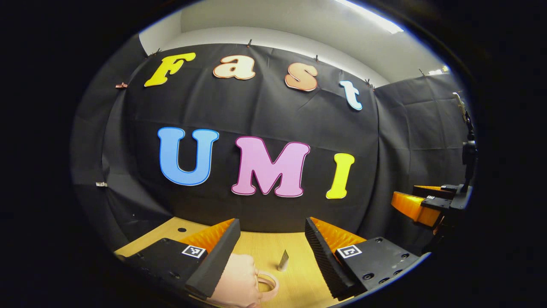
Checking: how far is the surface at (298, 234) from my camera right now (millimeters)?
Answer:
683 mm
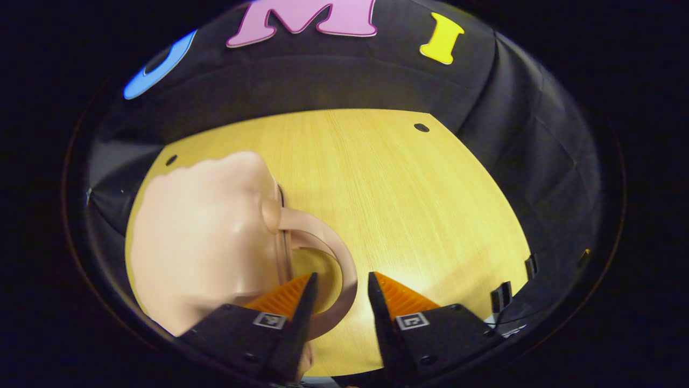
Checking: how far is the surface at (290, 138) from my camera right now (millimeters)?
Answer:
383 mm
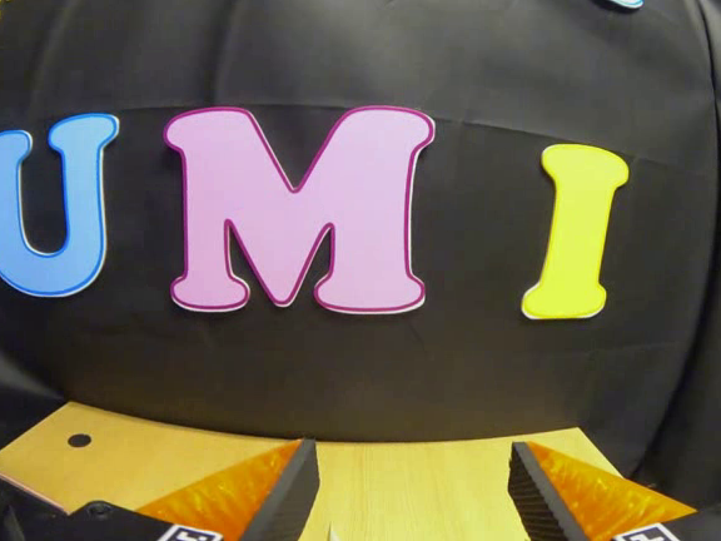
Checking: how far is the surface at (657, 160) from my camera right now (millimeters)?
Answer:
524 mm
